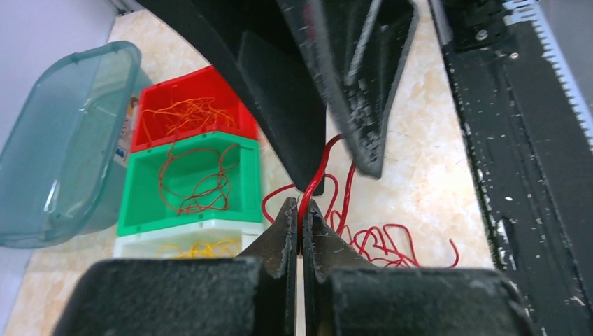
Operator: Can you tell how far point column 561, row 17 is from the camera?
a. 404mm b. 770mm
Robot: a.
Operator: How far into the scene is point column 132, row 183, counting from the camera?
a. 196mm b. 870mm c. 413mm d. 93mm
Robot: c.
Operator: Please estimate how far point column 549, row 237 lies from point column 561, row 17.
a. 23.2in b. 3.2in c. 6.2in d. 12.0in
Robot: d.
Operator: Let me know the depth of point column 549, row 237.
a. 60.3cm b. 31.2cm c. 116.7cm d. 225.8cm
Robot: b.
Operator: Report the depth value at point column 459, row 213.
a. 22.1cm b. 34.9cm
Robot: b.
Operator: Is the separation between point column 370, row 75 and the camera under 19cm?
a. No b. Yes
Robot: b.
